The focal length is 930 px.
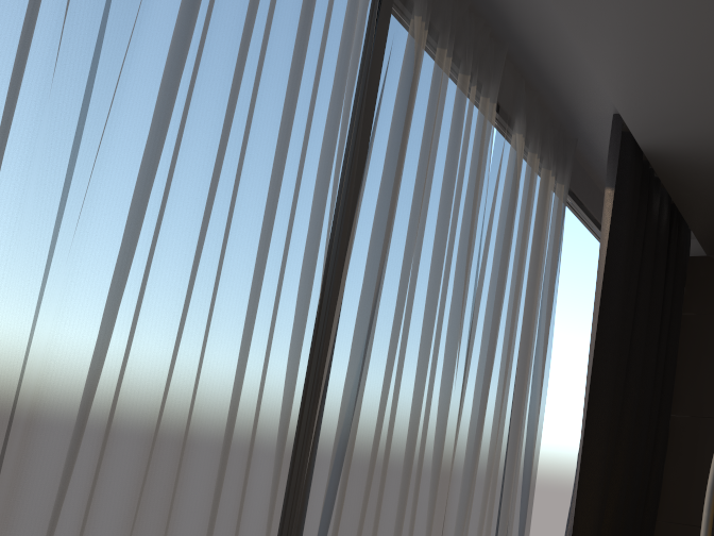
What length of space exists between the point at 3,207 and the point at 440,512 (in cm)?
234

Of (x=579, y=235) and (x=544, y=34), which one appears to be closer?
(x=544, y=34)

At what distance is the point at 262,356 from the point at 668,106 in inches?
88.6

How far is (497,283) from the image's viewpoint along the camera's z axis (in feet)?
13.6

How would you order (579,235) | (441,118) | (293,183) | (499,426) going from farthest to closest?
1. (579,235)
2. (499,426)
3. (441,118)
4. (293,183)

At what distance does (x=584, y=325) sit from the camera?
5.70 meters

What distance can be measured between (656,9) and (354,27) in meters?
1.09

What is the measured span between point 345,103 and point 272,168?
461 millimetres

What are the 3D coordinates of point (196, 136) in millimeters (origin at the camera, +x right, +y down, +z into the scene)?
(-401, -334, 2501)

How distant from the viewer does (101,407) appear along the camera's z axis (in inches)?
88.2

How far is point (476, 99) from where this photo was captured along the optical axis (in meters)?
3.97

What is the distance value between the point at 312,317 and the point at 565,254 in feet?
8.99

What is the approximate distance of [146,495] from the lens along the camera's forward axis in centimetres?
240

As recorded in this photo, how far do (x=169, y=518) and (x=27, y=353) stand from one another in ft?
1.99

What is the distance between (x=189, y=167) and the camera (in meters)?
2.48

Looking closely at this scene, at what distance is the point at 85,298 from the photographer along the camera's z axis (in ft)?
7.20

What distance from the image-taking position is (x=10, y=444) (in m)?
2.04

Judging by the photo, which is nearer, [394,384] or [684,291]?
[394,384]

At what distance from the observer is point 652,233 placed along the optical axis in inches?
204

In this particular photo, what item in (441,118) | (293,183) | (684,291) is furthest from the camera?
(684,291)

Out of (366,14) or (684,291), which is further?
(684,291)

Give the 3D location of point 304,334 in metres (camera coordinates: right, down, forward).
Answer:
(-0.15, 0.20, 2.83)

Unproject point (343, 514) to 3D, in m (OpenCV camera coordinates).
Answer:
(-0.04, 0.83, 3.19)
